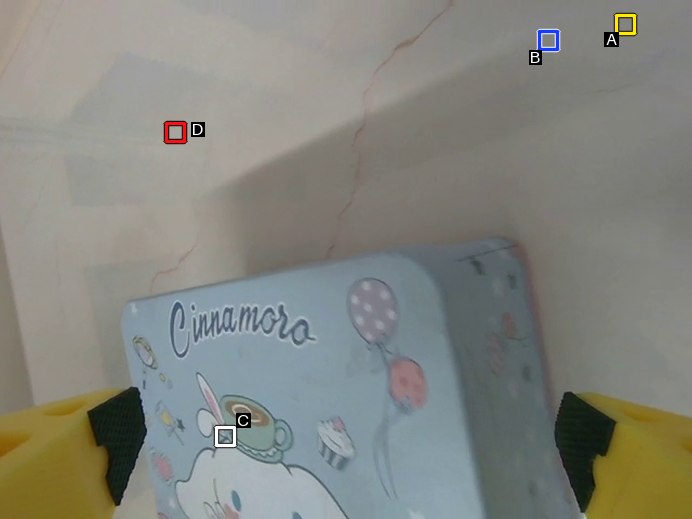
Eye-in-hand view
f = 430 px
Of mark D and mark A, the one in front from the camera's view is mark A.
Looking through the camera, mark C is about sixteen centimetres away.
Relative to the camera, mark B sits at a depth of fourteen centimetres.
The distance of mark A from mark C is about nineteen centimetres.
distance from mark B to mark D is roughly twenty-four centimetres
